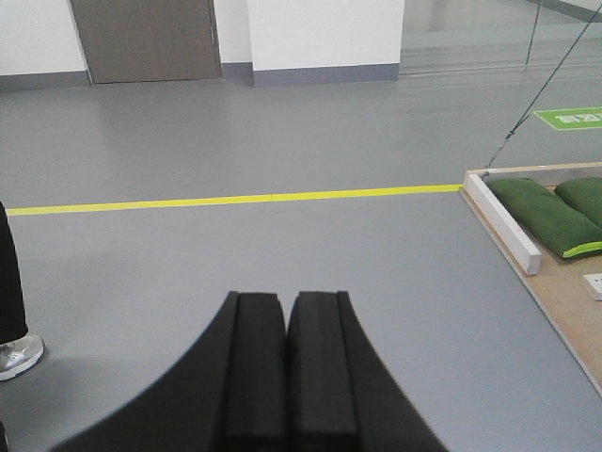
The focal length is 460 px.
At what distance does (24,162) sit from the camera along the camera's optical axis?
7.508ft

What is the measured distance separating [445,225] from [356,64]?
5.471 ft

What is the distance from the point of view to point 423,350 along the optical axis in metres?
1.197

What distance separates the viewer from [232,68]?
322.6 centimetres

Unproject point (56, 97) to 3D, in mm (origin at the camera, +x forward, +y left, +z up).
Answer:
(3103, 1537, 713)

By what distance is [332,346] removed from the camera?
106mm

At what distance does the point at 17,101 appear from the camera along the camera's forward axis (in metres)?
3.090

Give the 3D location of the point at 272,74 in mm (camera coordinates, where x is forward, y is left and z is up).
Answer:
(3023, 113, 846)

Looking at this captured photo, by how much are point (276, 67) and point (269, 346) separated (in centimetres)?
303.3

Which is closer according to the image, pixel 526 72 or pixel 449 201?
pixel 449 201

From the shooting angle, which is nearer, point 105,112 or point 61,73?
point 105,112

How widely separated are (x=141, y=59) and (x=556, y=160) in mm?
2602

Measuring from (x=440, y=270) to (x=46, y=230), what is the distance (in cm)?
142.0

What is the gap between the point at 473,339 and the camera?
121.9 cm

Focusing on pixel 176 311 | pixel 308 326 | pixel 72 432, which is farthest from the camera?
pixel 176 311

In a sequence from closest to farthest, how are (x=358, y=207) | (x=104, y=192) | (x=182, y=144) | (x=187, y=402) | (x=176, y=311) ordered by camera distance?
1. (x=187, y=402)
2. (x=176, y=311)
3. (x=358, y=207)
4. (x=104, y=192)
5. (x=182, y=144)

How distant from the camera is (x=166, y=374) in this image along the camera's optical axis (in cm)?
10.0

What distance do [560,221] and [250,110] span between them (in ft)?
5.737

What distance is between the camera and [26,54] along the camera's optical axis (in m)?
3.182

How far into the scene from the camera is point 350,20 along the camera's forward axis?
286.4 centimetres

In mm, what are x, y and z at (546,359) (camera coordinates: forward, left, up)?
(1157, -632, -379)

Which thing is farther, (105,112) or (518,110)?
(105,112)

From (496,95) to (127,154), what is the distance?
2.056 meters
